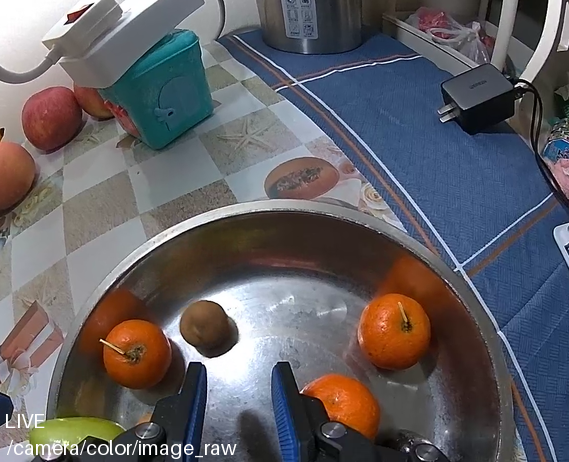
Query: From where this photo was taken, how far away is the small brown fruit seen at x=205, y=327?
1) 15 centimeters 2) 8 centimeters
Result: 1
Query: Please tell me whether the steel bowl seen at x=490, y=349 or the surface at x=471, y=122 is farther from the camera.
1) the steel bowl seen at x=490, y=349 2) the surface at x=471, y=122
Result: 2
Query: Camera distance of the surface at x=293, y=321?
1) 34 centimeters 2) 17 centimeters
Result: 2
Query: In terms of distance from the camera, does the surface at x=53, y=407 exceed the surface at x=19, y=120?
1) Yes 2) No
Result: 2
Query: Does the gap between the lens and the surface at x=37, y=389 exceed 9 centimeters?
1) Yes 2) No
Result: 1
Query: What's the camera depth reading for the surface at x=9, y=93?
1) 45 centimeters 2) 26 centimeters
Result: 2
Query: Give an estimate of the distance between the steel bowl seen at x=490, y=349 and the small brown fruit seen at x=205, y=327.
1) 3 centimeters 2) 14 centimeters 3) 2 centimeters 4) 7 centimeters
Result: 2
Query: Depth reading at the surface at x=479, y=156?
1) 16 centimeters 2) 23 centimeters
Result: 2
